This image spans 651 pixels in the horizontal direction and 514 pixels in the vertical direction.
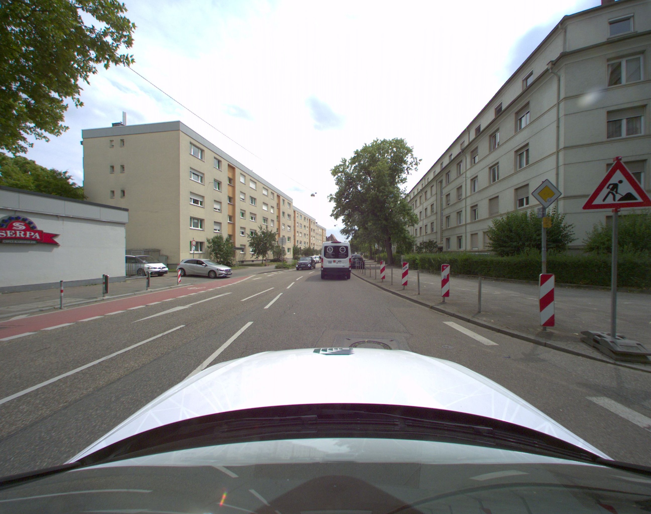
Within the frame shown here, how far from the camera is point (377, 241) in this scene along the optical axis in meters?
45.2

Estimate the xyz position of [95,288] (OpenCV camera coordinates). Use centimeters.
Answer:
(-1152, 163, 1198)

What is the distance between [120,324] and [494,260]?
1554 cm

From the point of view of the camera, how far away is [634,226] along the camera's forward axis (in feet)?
31.5

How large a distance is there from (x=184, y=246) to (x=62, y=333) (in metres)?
23.9

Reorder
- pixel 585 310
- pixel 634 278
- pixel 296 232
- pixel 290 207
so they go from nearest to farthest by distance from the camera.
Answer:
pixel 585 310 < pixel 634 278 < pixel 290 207 < pixel 296 232

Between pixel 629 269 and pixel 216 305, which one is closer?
pixel 216 305

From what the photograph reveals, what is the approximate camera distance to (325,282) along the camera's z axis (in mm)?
14265

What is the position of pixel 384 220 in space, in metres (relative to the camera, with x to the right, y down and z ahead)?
(6.81, -4.28, 30.23)

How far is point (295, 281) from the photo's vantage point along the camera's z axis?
1510 centimetres

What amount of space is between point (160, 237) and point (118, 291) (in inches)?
682

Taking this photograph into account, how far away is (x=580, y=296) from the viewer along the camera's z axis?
7.96 m

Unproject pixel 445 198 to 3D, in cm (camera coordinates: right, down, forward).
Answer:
(1640, -797, 3454)

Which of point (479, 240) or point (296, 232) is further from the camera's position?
point (296, 232)

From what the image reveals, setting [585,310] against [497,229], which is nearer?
[585,310]

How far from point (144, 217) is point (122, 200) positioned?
3.41 meters

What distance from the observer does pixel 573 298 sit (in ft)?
25.3

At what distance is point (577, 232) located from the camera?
48.4 feet

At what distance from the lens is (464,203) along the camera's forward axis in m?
28.5

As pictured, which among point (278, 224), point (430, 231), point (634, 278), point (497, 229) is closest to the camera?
point (634, 278)

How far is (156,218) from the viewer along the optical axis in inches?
1032

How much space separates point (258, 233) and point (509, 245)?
38161 millimetres

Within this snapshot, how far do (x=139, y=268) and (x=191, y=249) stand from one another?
927 centimetres
